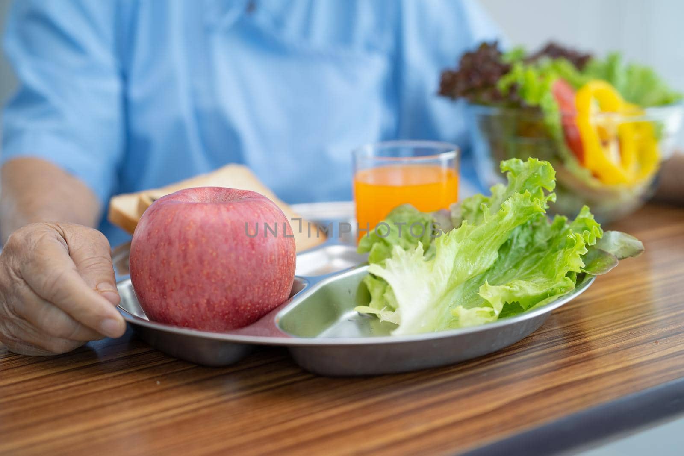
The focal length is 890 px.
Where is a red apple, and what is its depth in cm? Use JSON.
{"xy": [212, 257], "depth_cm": 43.6}
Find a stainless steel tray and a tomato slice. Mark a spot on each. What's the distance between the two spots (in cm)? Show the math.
Stainless steel tray: pixel (334, 328), depth ≈ 47.0 cm
Tomato slice: pixel (568, 117), depth ≈ 61.7 cm
Offset in the image plane ≈ 20.7 cm
Depth offset = 61.7 - 47.0 = 14.7 cm
Straight-line distance = √(offset in the image plane² + depth offset²) = √(20.7² + 14.7²) = 25.4 cm
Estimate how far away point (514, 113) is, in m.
0.643
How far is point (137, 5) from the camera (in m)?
0.741
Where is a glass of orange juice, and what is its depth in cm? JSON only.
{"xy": [403, 177], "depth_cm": 57.1}
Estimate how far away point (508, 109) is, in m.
0.663
